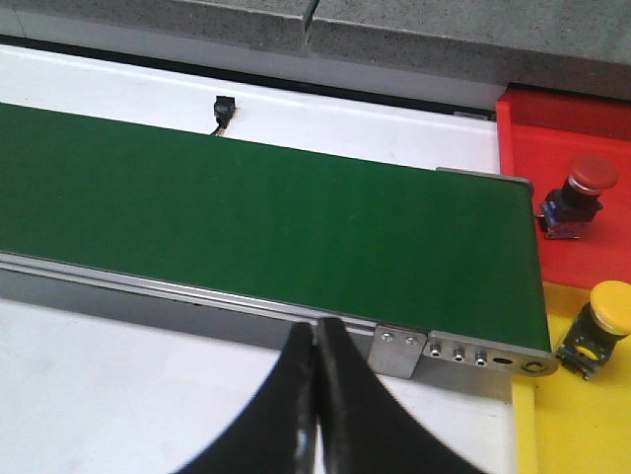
Which side of centre would the yellow tray near (x=573, y=422) appear on in a copy of this photo wrongly mirrored left-to-right once, right or left?

left

If you stood in front of the camera looking at it, would the yellow tray near (x=573, y=422) be on your left?

yes

